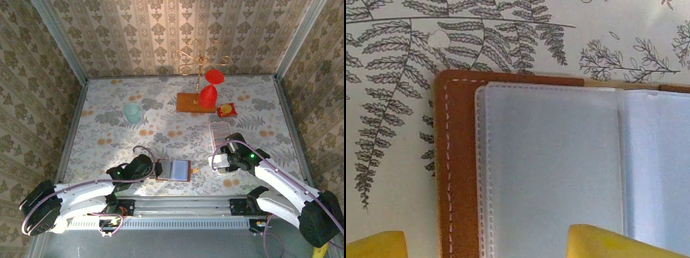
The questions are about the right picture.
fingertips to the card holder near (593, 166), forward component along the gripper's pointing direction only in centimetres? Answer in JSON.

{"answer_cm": 4.2}

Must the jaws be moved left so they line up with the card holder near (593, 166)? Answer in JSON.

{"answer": false}

